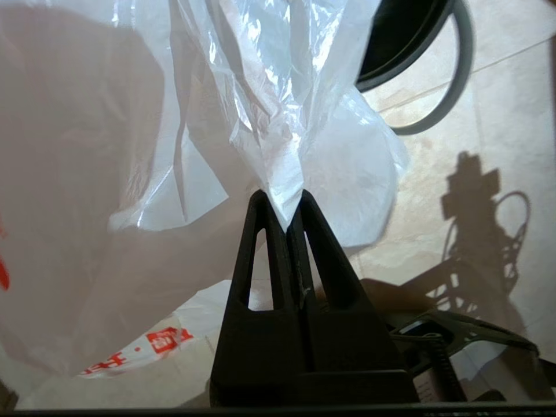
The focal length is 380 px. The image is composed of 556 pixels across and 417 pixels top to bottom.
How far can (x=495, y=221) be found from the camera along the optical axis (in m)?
0.840

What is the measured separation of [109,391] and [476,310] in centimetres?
76.7

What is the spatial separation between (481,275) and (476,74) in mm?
419

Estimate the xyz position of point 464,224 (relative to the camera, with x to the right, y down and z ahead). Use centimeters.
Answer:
(37.8, 3.2, 81.0)

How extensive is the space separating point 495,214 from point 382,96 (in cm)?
37.8

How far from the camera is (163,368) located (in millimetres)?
634

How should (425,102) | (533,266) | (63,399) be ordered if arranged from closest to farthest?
(63,399) → (425,102) → (533,266)

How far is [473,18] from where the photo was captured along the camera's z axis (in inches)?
28.09

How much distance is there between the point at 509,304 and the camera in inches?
35.71

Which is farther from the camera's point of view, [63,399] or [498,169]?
[498,169]

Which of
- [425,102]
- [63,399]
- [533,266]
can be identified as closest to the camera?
[63,399]

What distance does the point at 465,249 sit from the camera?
0.826 meters

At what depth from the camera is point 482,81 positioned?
752mm

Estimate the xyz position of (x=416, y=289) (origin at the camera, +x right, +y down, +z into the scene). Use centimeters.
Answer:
(28.0, 16.6, 80.0)

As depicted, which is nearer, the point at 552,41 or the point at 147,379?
the point at 147,379

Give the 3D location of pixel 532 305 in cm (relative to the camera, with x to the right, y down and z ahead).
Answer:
(59.2, 22.7, 93.5)

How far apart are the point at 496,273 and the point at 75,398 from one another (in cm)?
87.0

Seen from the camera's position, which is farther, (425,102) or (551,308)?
(551,308)

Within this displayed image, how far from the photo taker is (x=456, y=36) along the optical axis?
2.323 ft

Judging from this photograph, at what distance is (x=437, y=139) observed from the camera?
0.742m

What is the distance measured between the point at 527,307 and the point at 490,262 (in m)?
0.181

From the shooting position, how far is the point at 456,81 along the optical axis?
2.397 feet

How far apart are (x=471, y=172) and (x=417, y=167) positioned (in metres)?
0.136
